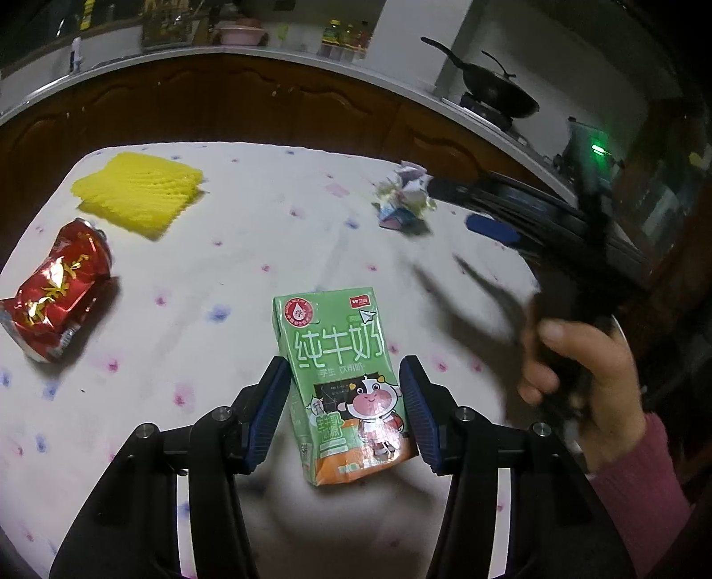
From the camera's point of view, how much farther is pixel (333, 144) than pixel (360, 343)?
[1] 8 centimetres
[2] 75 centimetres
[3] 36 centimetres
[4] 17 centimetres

2

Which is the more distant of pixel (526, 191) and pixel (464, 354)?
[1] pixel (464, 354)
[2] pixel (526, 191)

1

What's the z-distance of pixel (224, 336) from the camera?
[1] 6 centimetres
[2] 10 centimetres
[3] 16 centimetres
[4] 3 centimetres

3

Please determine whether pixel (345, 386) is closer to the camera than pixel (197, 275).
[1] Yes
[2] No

1

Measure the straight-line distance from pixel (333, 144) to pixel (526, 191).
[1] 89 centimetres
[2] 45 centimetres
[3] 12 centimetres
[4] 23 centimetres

1

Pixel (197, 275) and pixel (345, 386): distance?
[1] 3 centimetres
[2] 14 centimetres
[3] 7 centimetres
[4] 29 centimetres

2

